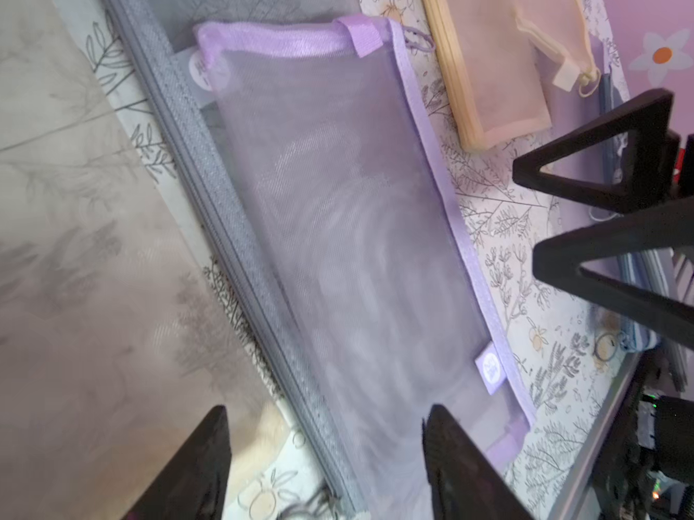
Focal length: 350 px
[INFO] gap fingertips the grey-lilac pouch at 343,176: 4.0 inches
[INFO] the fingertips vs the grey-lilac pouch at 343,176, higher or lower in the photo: lower
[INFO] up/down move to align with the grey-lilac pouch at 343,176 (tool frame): up by 1.1 inches
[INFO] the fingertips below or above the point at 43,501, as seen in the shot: above
